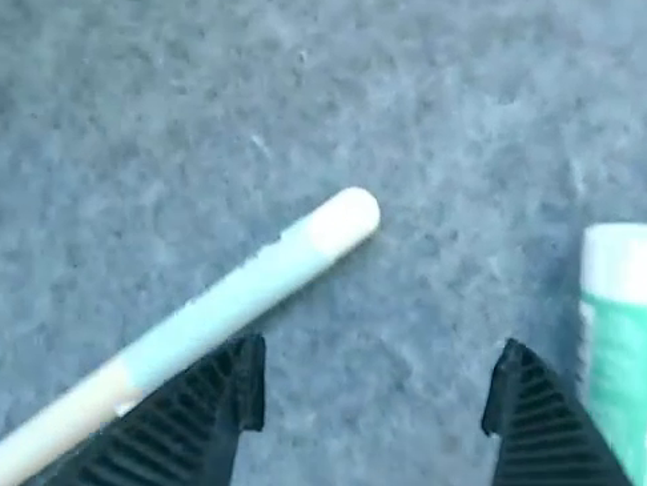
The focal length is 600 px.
The green glue stick located at [634, 334] has a depth from the camera of 115 mm.
The spot at pixel [242, 143] appears at a camera distance of 140 mm.
The distance between the camera and the spot at pixel [439, 132] comes out to 132 mm.
As for the pastel pen located at [179, 342] and the spot at pixel [630, 441], the farther away is the pastel pen located at [179, 342].
The image puts the spot at pixel [469, 320] at a depth of 138 mm.
From the lens, the spot at pixel [191, 394] is about 105 mm away.
